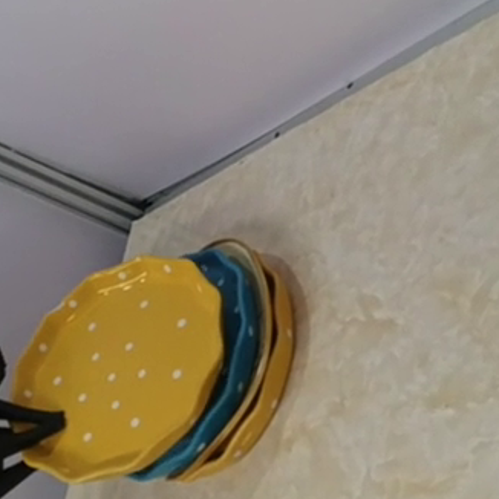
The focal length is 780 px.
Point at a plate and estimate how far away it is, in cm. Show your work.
Pixel: (124, 358)
Endpoints: (25, 459), (211, 286)
Size in pixels = √((211 - 25)² + (459 - 286)²) = 254 px
Physical size ≈ 19.5 cm
Depth = focal length × physical size / size in pixels = 780 × 19.5 / 254 = 59.9 cm
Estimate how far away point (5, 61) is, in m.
0.75
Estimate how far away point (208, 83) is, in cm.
73.5
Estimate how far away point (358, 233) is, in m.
0.57
